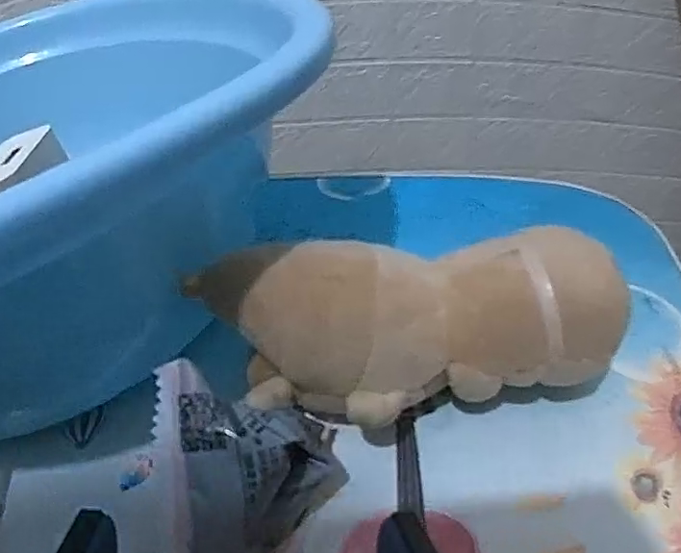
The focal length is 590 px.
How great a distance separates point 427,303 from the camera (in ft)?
0.484

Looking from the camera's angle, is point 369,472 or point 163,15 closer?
point 369,472

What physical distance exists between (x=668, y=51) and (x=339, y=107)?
0.425 m

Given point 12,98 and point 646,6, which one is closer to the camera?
point 12,98

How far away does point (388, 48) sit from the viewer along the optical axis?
0.639 m

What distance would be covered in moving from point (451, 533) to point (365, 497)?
0.025m

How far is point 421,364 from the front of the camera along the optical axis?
147mm

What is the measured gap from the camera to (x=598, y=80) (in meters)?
0.651

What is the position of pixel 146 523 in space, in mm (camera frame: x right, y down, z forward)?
(-51, 65, 140)

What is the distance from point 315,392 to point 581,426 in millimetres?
82

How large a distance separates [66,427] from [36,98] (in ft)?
0.613

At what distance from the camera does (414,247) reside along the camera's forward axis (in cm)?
23.5

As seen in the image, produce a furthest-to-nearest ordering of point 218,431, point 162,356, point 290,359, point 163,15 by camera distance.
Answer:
point 163,15
point 162,356
point 290,359
point 218,431

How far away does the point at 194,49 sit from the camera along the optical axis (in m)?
0.245

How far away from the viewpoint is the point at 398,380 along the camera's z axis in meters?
0.146

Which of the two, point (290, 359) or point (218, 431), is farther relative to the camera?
point (290, 359)

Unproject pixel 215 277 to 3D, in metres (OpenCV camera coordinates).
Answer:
(-0.031, 0.000, 0.147)

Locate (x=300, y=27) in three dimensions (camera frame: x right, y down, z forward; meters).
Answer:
(-0.009, -0.073, 0.162)

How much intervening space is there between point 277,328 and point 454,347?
45mm

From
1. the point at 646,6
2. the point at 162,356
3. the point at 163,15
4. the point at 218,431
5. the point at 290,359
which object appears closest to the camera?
the point at 218,431

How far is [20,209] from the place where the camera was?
87 millimetres

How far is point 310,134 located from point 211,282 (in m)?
0.590

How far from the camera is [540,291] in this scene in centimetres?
14.5
